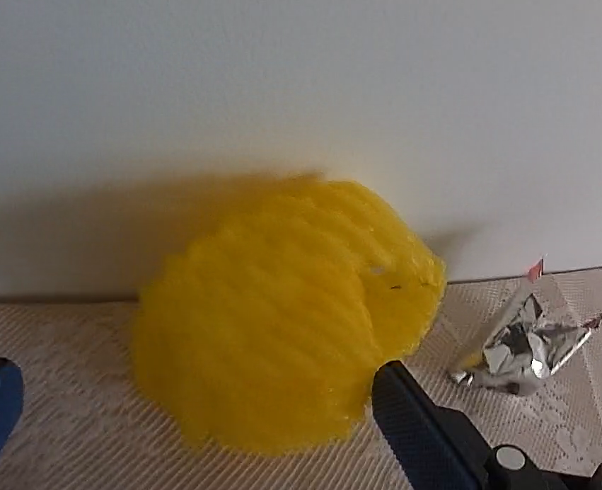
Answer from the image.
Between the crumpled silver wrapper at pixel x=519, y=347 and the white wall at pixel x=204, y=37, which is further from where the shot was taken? It's the crumpled silver wrapper.
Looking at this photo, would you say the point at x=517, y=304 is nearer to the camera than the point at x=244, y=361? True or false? False
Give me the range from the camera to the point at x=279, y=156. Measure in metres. Roughly 0.130 m.
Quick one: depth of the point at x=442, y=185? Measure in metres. I'd estimate 0.155 m.
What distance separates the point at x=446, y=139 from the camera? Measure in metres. Roughly 0.138 m from the viewpoint.
